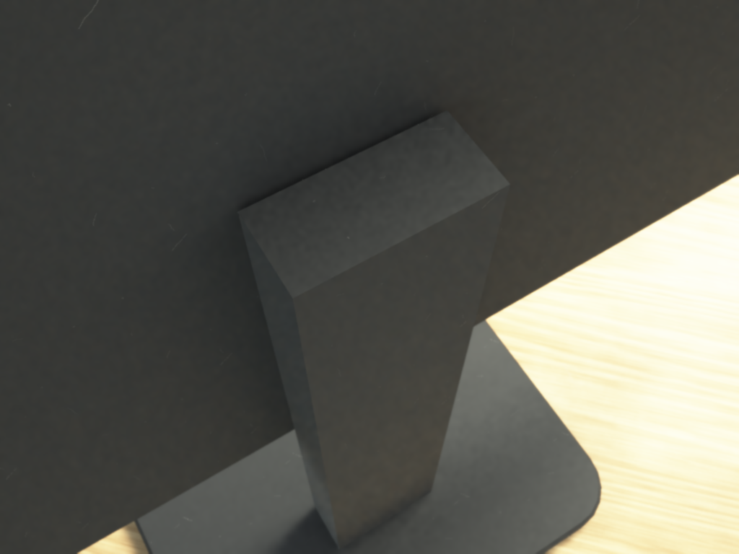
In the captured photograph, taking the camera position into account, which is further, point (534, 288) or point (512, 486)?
point (512, 486)

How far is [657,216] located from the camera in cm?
34.8

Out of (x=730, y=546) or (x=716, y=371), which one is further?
(x=716, y=371)

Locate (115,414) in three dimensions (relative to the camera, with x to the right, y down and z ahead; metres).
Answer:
(-0.070, 0.038, 0.219)

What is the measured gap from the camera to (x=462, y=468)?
41.9 centimetres

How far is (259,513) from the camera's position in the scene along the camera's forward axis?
1.337ft

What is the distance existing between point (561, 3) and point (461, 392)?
0.941ft

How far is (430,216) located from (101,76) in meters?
0.075

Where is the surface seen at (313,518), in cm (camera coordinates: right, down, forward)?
(-2.9, 12.3, 40.6)

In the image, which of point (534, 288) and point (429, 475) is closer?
point (534, 288)

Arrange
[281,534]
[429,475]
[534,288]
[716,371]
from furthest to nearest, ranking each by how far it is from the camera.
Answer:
[716,371], [281,534], [429,475], [534,288]

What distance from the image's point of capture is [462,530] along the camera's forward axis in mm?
403

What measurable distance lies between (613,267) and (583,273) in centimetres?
1.9

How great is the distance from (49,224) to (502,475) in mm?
319

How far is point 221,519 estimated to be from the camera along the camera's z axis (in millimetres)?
406

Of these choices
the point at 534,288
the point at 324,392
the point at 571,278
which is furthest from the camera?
the point at 571,278

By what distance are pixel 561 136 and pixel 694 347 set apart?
0.906 ft

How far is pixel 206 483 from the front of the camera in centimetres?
41.5

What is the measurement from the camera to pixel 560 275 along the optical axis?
0.337 meters

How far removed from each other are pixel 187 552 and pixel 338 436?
0.188m

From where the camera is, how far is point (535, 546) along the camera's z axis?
0.399 m

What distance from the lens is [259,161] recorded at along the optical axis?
0.167 m

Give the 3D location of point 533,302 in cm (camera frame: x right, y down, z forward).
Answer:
(9.8, 1.5, 47.8)
